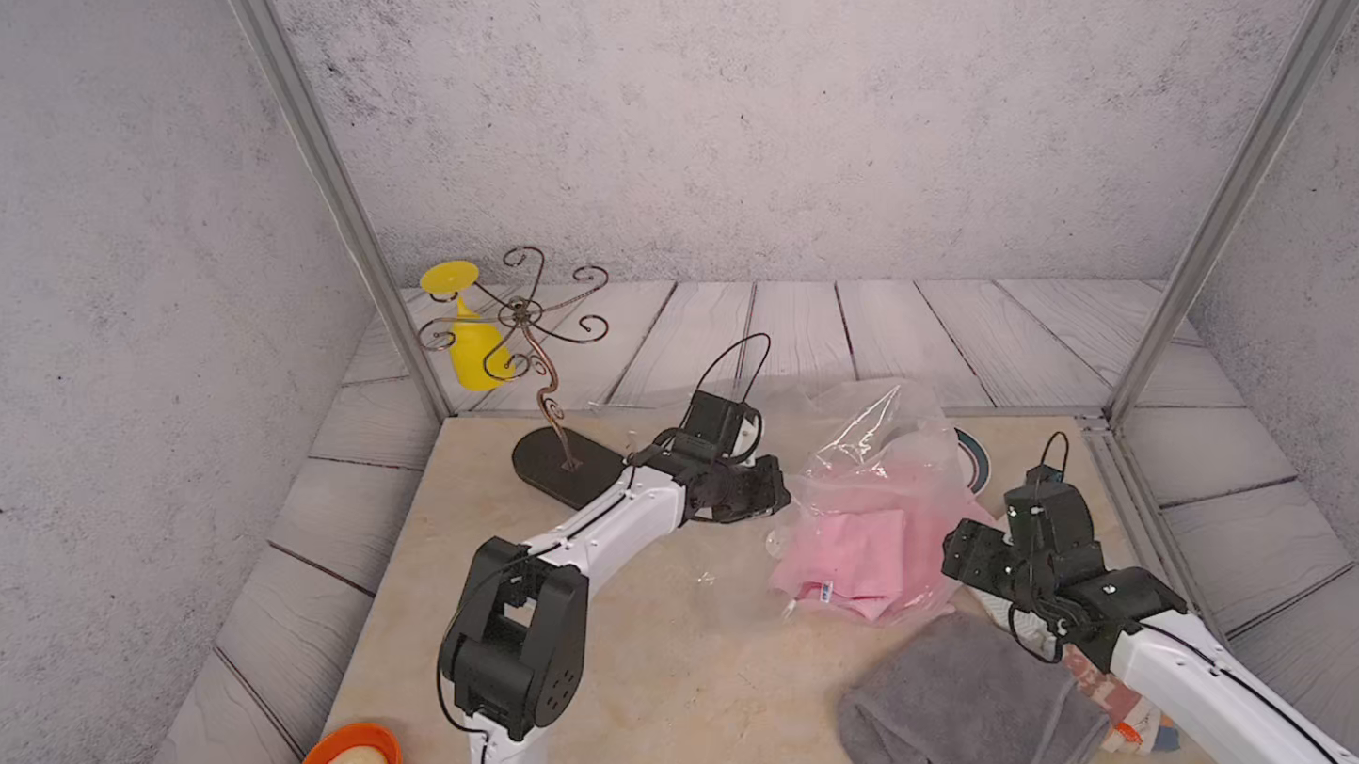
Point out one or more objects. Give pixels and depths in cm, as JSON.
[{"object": "brown wire jewellery stand", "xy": [522, 311], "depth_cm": 92.0}, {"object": "grey folded towel", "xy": [963, 727], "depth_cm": 83.4}, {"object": "yellow plastic goblet", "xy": [477, 346], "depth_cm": 98.1}]
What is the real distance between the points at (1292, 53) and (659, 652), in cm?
106.2
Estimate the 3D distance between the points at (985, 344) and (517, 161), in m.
0.765
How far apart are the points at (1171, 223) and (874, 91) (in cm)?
47.4
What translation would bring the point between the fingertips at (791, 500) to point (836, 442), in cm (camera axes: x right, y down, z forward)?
6.4, -7.7, 3.9
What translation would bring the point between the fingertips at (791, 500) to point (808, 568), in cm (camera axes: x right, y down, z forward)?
2.9, 10.1, 6.6
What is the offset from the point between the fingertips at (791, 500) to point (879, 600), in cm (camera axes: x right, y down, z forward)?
10.8, 12.6, -4.3
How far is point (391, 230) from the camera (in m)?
1.013
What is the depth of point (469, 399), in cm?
126.1
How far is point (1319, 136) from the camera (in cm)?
83.3
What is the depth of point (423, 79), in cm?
86.2
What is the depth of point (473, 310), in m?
0.964
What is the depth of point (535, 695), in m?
0.524
